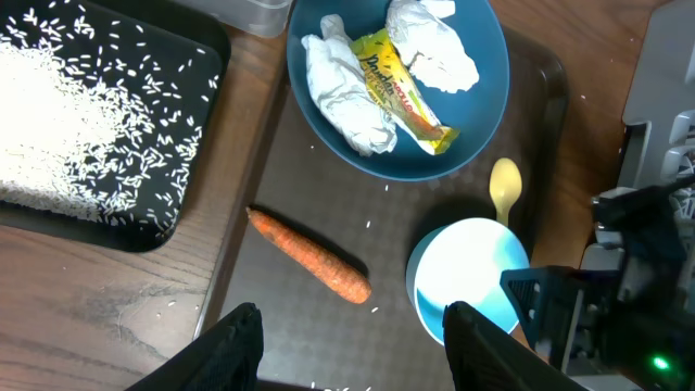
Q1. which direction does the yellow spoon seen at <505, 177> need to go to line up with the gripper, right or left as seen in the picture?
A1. Left.

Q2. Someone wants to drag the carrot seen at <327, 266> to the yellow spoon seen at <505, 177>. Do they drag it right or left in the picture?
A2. Right.

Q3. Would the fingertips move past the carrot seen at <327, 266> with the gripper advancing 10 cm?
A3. No.

